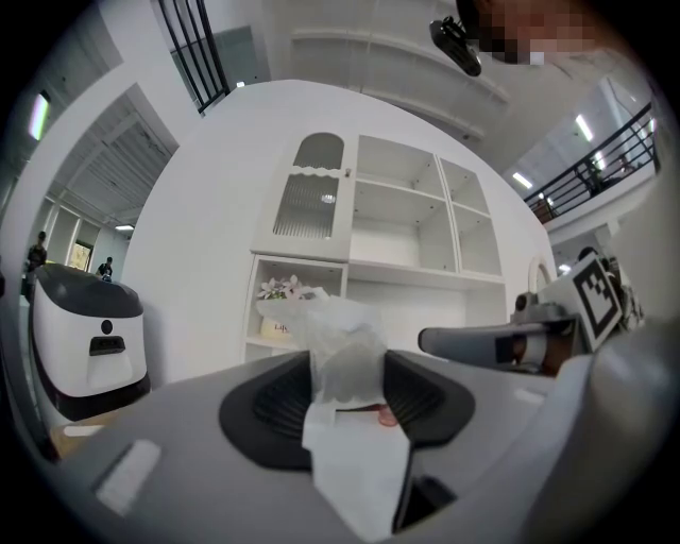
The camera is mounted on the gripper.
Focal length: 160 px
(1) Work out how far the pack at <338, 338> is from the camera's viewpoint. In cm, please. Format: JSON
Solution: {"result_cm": 8.5}
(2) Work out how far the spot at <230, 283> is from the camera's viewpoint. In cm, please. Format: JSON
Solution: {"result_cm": 63.7}
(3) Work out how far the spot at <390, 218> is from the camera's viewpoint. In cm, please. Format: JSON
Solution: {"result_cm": 75.7}
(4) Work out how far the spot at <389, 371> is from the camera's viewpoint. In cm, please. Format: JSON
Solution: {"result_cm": 8.2}
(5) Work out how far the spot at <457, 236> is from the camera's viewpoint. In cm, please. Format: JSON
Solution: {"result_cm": 54.2}
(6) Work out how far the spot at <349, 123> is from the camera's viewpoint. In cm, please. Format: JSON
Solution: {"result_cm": 87.6}
